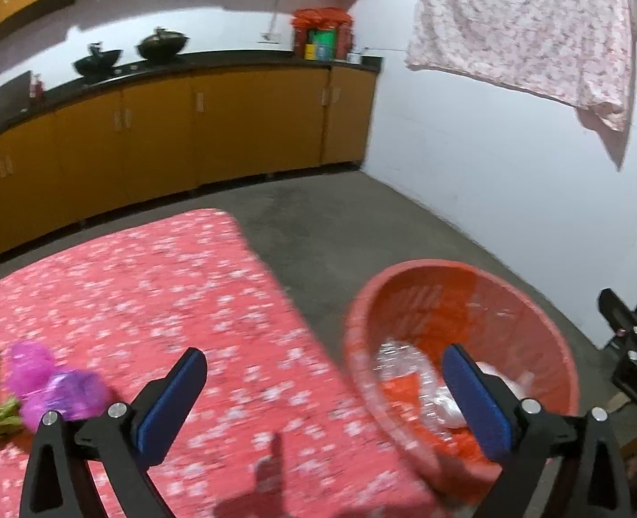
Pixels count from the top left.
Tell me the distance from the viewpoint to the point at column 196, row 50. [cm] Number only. 136.8
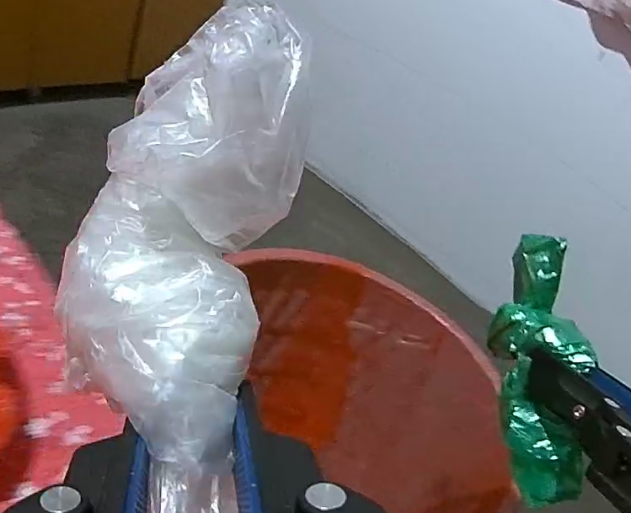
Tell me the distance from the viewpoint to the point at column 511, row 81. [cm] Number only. 124.5
